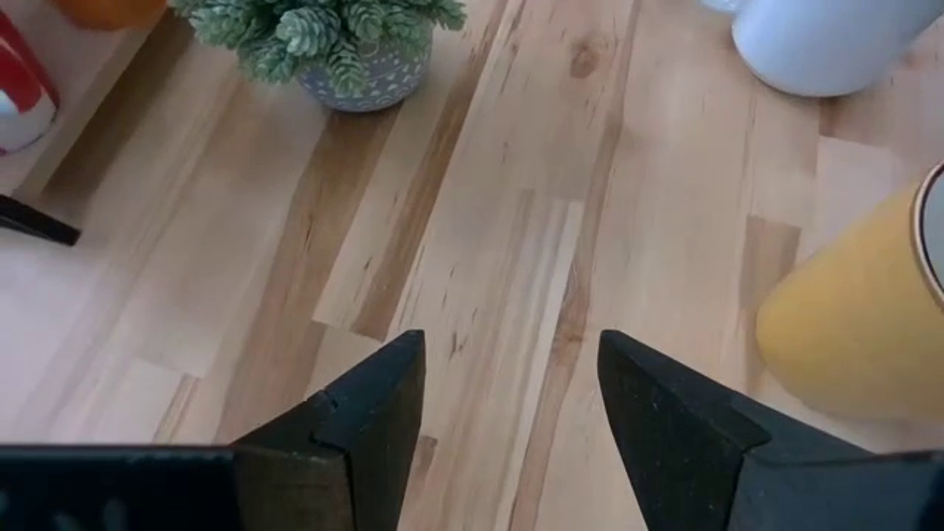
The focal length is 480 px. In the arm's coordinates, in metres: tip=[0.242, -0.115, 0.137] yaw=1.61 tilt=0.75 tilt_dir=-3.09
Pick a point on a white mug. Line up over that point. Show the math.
White mug: at (820, 46)
Going straight down, the gripper lands at: (499, 419)
Error right in the image ≈ 0.191 m
Error up in the image ≈ 0.203 m
Image right, in the arm's axes = (cos(yaw), sin(yaw)) = (cos(1.61), sin(1.61)) = (-0.039, 0.999)
Image up, in the arm's axes = (-sin(yaw), cos(yaw)) = (-0.999, -0.039)
Move = error right × image right + error up × image up = 0.191 × (-0.039, 0.999) + 0.203 × (-0.999, -0.039) = (-0.210, 0.183) m
Target = tip + move = (0.242, -0.115) + (-0.210, 0.183) = (0.032, 0.068) m
Length of the move = √((-0.210)² + 0.183²) = 0.279 m
Lined up to begin with (within 0.02 m)? 0.279 ≥ 0.02, so no
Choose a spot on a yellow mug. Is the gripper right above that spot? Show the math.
Yellow mug: at (850, 316)
Going straight down, the gripper lands at: (499, 419)
Error right in the image ≈ 0.134 m
Error up in the image ≈ 0.030 m
Image right, in the arm's axes = (cos(yaw), sin(yaw)) = (cos(1.61), sin(1.61)) = (-0.039, 0.999)
Image up, in the arm's axes = (-sin(yaw), cos(yaw)) = (-0.999, -0.039)
Move = error right × image right + error up × image up = 0.134 × (-0.039, 0.999) + 0.030 × (-0.999, -0.039) = (-0.035, 0.133) m
Target = tip + move = (0.242, -0.115) + (-0.035, 0.133) = (0.207, 0.018) m
Length of the move = √((-0.035)² + 0.133²) = 0.138 m
Lined up (within 0.02 m)? 0.138 ≥ 0.02, so no
